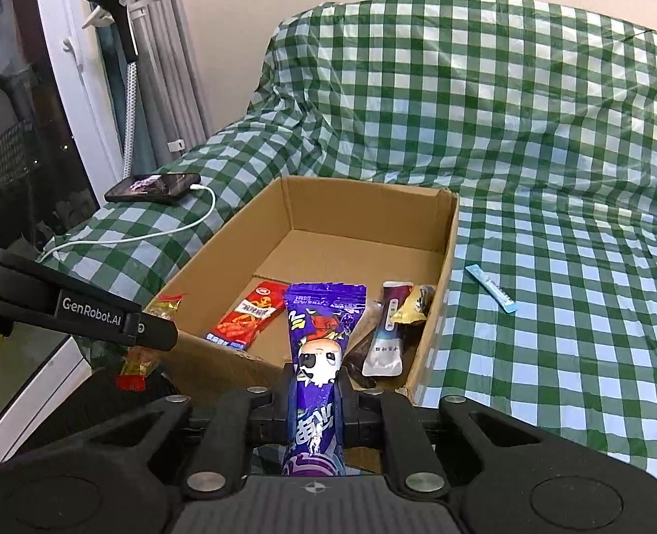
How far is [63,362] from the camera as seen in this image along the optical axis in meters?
0.977

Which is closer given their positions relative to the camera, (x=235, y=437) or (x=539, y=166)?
(x=235, y=437)

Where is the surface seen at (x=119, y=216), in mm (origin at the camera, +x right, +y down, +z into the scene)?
(-301, -77, 473)

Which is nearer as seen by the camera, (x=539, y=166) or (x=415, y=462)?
(x=415, y=462)

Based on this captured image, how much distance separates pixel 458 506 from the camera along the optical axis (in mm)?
48

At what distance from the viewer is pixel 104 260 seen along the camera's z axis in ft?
1.329

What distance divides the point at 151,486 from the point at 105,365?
46.2 centimetres

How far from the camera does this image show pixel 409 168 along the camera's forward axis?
2.580 feet

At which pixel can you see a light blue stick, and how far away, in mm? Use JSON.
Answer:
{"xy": [492, 288], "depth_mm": 503}

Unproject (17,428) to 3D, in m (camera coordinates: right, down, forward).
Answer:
(-0.991, 0.500, 0.782)

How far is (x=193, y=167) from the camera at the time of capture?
58.8 centimetres

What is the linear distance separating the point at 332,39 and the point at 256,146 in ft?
1.071

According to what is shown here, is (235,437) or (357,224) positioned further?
(357,224)

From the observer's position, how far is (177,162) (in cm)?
61.4

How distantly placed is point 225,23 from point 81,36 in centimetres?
47.1

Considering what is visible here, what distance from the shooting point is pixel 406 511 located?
0.048 m

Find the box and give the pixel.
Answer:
(448, 252)

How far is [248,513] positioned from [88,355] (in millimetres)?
535

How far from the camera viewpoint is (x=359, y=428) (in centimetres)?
8.7
